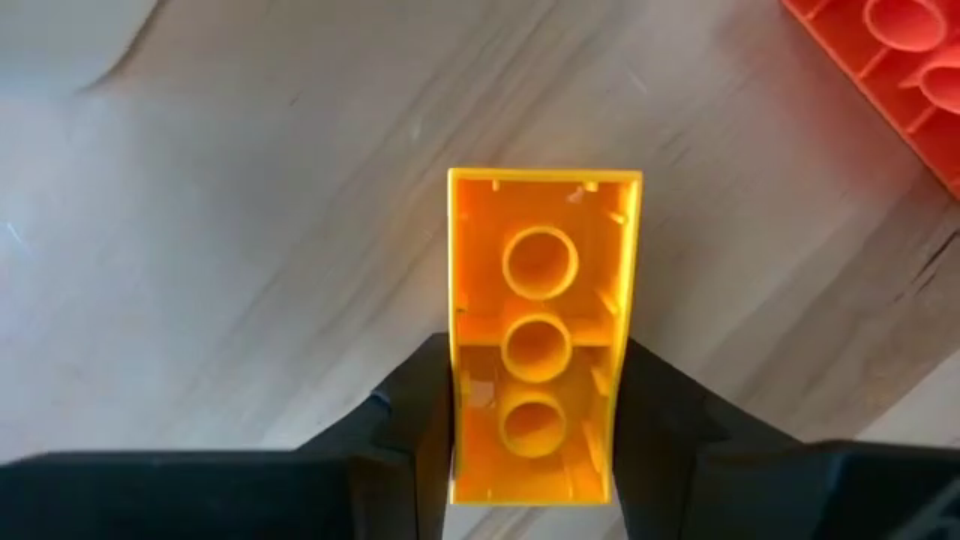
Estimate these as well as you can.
Q1. With x growing to the right, is centre_x minus the orange block near (x=888, y=38)'s x less than zero?
A1. yes

Q2. Pushing it away from the image centre, which direction does the orange block near (x=888, y=38) go: left or right?
A2. right

